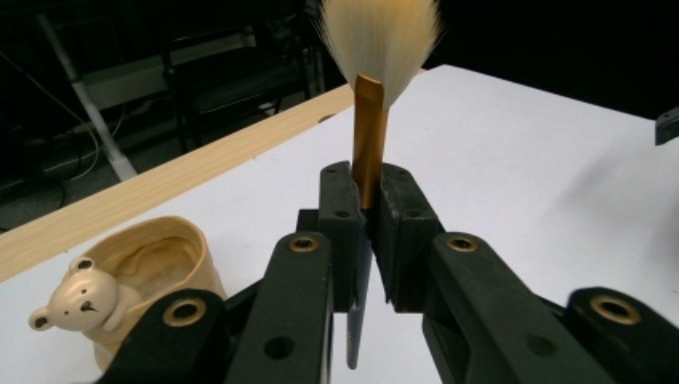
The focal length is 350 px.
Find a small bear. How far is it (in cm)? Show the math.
Position in the image: (90, 300)
Endpoints: (57, 288), (112, 330)
Span in pixels = sqrt((112 - 57)**2 + (330 - 288)**2) = 69 px
Actual span ~ 3.1 cm
Distance from the camera = focal length * actual span / span in pixels = 350 * 3.1 / 69 = 15.7 cm
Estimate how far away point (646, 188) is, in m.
0.346
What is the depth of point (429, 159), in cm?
39.5
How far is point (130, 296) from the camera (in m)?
0.176
